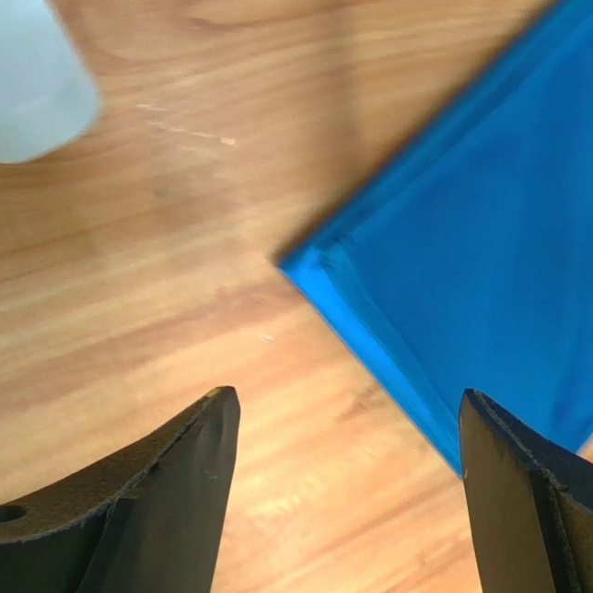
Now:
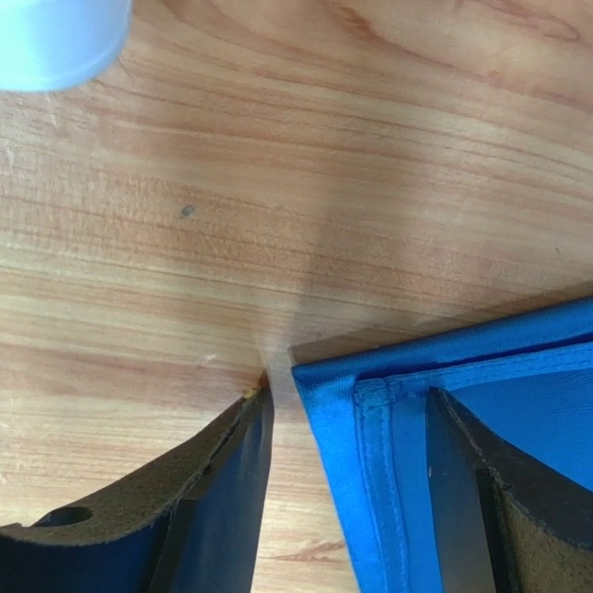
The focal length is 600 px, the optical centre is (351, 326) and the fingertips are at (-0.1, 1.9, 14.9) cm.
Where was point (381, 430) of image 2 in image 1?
[353, 278]
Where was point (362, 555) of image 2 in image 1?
[391, 380]
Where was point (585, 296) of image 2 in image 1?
[426, 124]
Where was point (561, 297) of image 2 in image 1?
[414, 130]
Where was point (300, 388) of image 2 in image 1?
[288, 275]
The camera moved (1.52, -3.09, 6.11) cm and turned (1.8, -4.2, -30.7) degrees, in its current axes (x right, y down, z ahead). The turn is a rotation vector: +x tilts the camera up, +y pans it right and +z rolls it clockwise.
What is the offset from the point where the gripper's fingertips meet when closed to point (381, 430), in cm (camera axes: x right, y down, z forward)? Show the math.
In image 1: (353, 278)
Lens distortion: small
Corrected for the turn = (353, 278) rotated by (-1.8, 4.2, 30.7) degrees = (414, 315)
Shift in y = 315 - 430 = -115 px
Pixels from centre = 315 - 326 = -11 px
Depth = (focal length · move down - pixels from centre · move ahead) / shift = (600 · (-3.09) - (-11) · 6.11) / (-115) = (-1854 - (-67.21)) / (-115) = -1786.79 / (-115) = 15.5 cm
Right of the camera = (x - centre x) · depth / focal length = (381 - 351) · 15.5 / 600 = 0.8 cm
Down from the camera = (y - centre y) · depth / focal length = (430 - 326) · 15.5 / 600 = 2.7 cm
From the fingertips = (right, down, depth) - fingertips = (0.8, 2.7, 15.5) - (-0.1, 1.9, 14.9) = (0.9, 0.8, 0.6) cm
Would the fingertips close on that exact spot? yes
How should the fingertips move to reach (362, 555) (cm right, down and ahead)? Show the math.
In image 1: (391, 380)
Lens distortion: small
Corrected for the turn = (391, 380) rotated by (-1.8, 4.2, 30.7) degrees = (395, 423)
Shift in y = 423 - 555 = -132 px
Pixels from centre = 423 - 326 = 97 px
Depth = (focal length · move down - pixels from centre · move ahead) / shift = (600 · (-3.09) - 97 · 6.11) / (-132) = (-1854 - 592.67) / (-132) = -2446.67 / (-132) = 18.5 cm
Right of the camera = (x - centre x) · depth / focal length = (362 - 351) · 18.5 / 600 = 0.3 cm
Down from the camera = (y - centre y) · depth / focal length = (555 - 326) · 18.5 / 600 = 7.1 cm
From the fingertips = (right, down, depth) - fingertips = (0.3, 7.1, 18.5) - (-0.1, 1.9, 14.9) = (0.4, 5.2, 3.6) cm
Would the fingertips close on that exact spot? no
